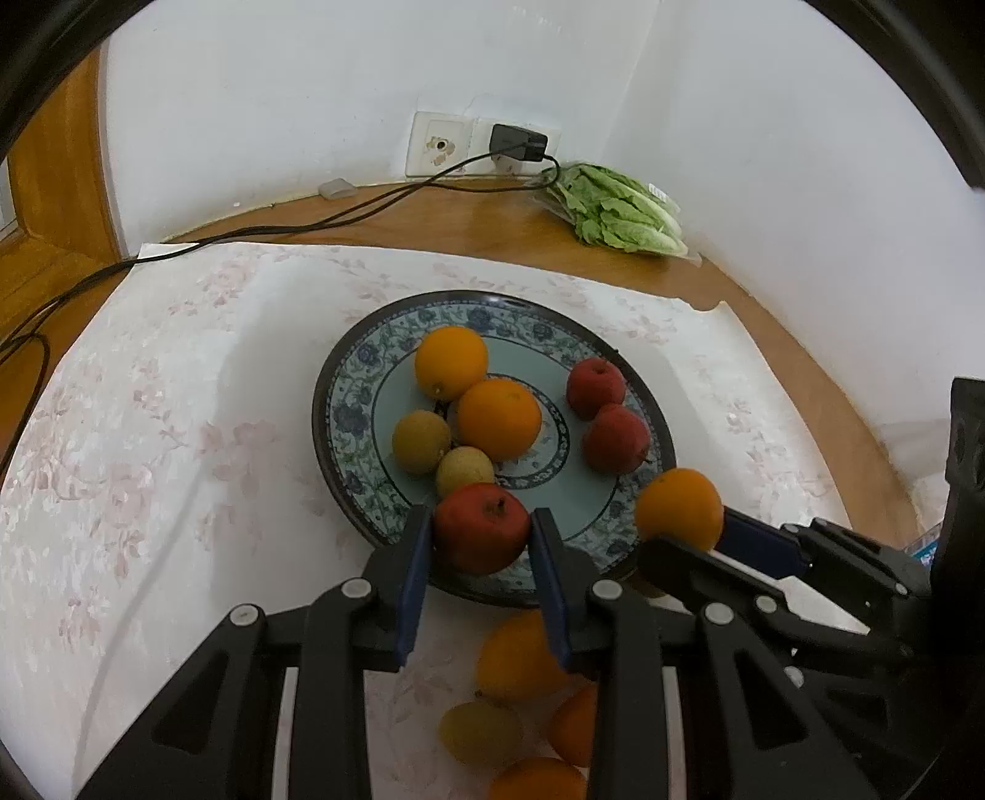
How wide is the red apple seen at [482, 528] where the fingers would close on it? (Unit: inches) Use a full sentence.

The breadth of the red apple seen at [482, 528] is about 1.2 in.

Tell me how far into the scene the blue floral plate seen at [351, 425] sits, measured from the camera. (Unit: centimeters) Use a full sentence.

The camera is separated from the blue floral plate seen at [351, 425] by 15.5 cm.

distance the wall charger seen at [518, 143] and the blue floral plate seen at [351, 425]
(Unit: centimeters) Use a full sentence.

The direct distance between the wall charger seen at [518, 143] and the blue floral plate seen at [351, 425] works out to 42.4 cm.

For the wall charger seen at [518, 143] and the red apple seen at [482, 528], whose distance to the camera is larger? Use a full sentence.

When the wall charger seen at [518, 143] and the red apple seen at [482, 528] are compared by camera distance, the farther is the wall charger.

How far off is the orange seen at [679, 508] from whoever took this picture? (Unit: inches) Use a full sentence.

In this image, the depth of the orange seen at [679, 508] is roughly 4.5 in.

